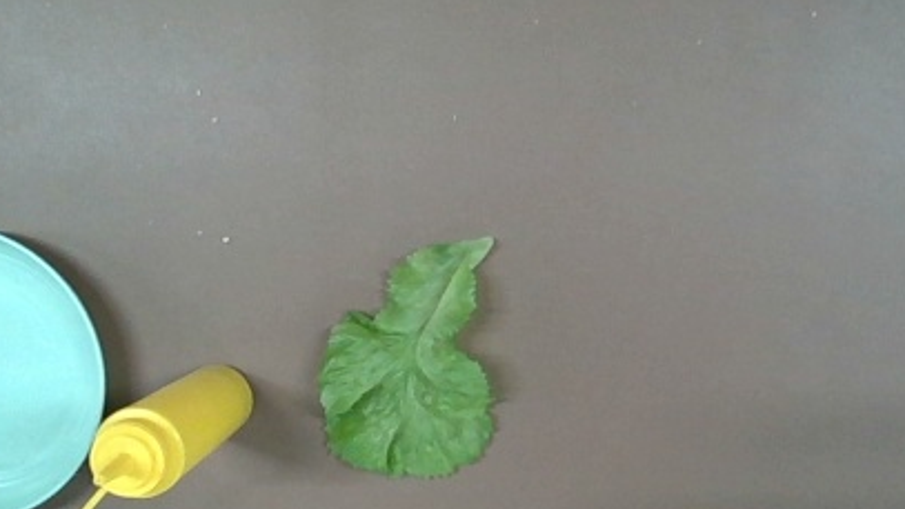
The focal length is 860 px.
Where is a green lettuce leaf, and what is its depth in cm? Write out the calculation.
Position in the image: (408, 401)
Edges: (406, 258), (406, 474)
Apparent span = 474 - 258 = 216 px
Real span ≈ 14.2 cm
Depth = focal length * real span / apparent span = 860 * 14.2 / 216 = 56.5 cm
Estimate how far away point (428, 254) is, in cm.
55.5
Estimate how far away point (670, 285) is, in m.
0.555
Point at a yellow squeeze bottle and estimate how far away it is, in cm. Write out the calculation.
Position in the image: (150, 443)
Edges: (106, 421), (158, 493)
Apparent span = sqrt((158 - 106)^2 + (493 - 421)^2) = 89 px
Real span ≈ 4.5 cm
Depth = focal length * real span / apparent span = 860 * 4.5 / 89 = 43.5 cm
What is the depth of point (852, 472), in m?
0.565
